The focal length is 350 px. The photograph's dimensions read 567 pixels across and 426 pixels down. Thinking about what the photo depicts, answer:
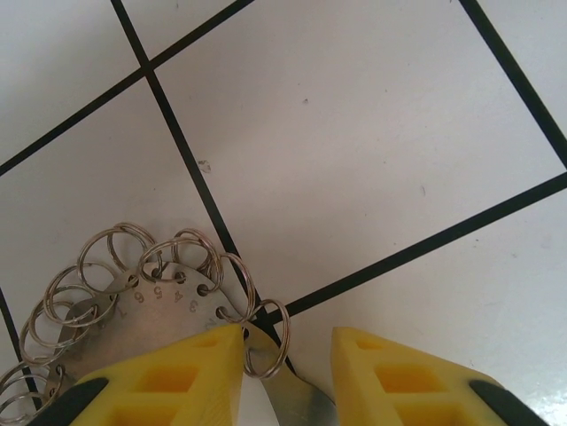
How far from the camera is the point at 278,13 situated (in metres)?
0.117

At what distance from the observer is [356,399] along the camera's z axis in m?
0.065

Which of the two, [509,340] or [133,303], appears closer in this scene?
[509,340]

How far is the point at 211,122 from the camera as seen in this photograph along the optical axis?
0.398ft

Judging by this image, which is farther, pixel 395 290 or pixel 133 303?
pixel 133 303

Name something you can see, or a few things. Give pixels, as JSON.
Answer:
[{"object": "keyring", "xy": [168, 293]}]

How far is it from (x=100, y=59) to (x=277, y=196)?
89 mm

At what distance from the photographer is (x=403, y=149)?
0.105 m

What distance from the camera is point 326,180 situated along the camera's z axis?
0.111 meters

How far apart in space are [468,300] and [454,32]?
0.079m

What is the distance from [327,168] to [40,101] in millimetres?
120

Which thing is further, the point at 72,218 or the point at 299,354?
the point at 72,218

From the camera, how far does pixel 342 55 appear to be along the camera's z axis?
111 mm

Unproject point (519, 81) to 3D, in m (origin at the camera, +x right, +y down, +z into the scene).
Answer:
(0.067, -0.038, 0.098)

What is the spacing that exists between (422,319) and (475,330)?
1.5 cm

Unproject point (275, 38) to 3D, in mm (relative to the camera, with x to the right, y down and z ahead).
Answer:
(-2, -59, 117)

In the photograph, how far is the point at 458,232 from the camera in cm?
10.1

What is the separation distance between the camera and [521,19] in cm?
9.9
